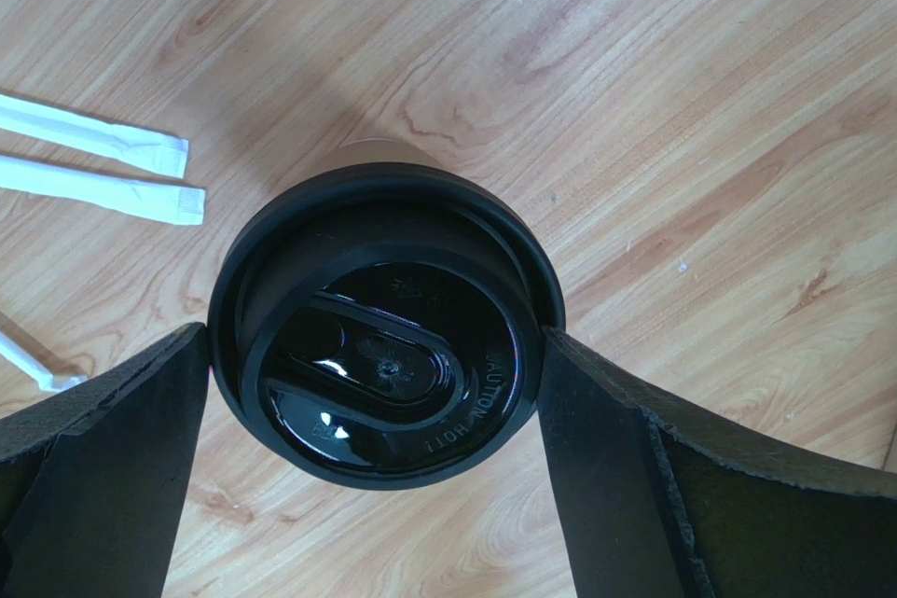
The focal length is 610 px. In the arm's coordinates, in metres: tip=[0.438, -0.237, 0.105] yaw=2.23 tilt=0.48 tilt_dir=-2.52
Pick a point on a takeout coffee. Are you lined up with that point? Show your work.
Takeout coffee: at (385, 322)
Spot straight below the gripper: (372, 344)
Gap right in the image ≈ 0.003 m
Gap up in the image ≈ 0.013 m
Image right, in the arm's axes = (cos(yaw), sin(yaw)) = (cos(2.23), sin(2.23)) = (-0.612, 0.790)
Image up, in the arm's axes = (-sin(yaw), cos(yaw)) = (-0.790, -0.612)
Move = gap right × image right + gap up × image up = 0.003 × (-0.612, 0.790) + 0.013 × (-0.790, -0.612) = (-0.012, -0.006) m
Target = tip + move = (0.438, -0.237) + (-0.012, -0.006) = (0.426, -0.243) m
Distance to move = √((-0.012)² + (-0.006)²) = 0.013 m
Lined up (within 0.02 m)? 0.013 < 0.02, so yes
